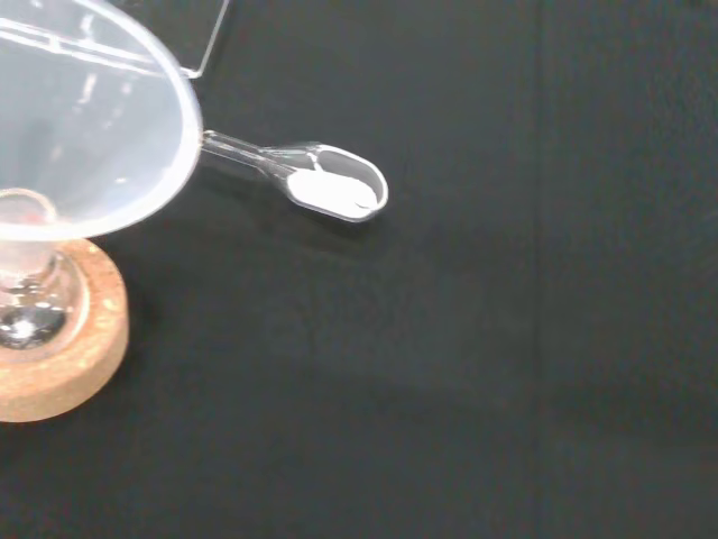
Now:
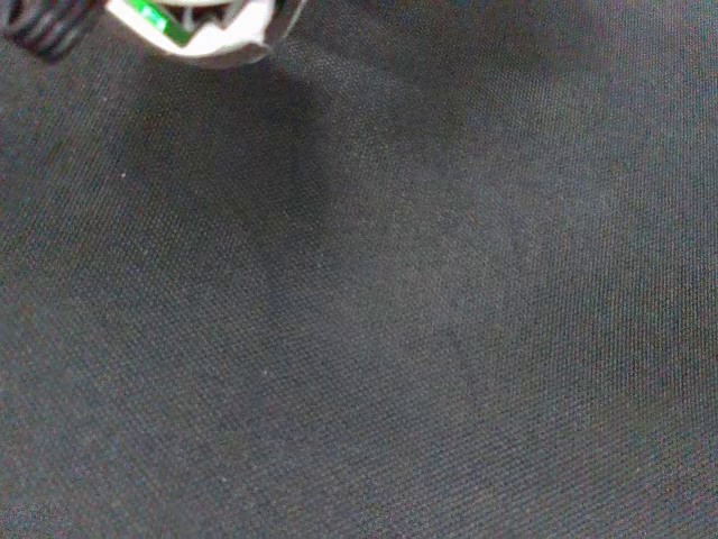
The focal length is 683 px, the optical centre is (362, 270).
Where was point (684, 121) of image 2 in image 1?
[458, 267]
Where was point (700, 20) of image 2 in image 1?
[468, 224]
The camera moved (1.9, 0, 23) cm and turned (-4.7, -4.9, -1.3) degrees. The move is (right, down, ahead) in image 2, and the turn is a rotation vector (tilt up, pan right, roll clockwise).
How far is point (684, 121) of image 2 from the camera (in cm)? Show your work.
Match in image 1: (458, 267)
Lens distortion: small
With the camera's turn undone = (458, 267) rotated by (4.7, 4.9, 1.3) degrees = (520, 213)
Shift in x = 520 - 684 = -164 px
Pixels from centre = 520 - 362 = 158 px
Depth = (focal length × move right - pixels from centre × move ahead) / shift = (683 × 1.9 - 158 × 23) / (-164) = (1297.7 - 3634) / (-164) = -2336.3 / (-164) = 14.2 cm
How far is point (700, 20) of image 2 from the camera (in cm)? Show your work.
Match in image 1: (468, 224)
Lens distortion: small
With the camera's turn undone = (468, 224) rotated by (4.7, 4.9, 1.3) degrees = (532, 169)
Shift in x = 532 - 700 = -168 px
Pixels from centre = 532 - 362 = 170 px
Depth = (focal length × move right - pixels from centre × move ahead) / shift = (683 × 1.9 - 170 × 23) / (-168) = (1297.7 - 3910) / (-168) = -2612.3 / (-168) = 15.5 cm
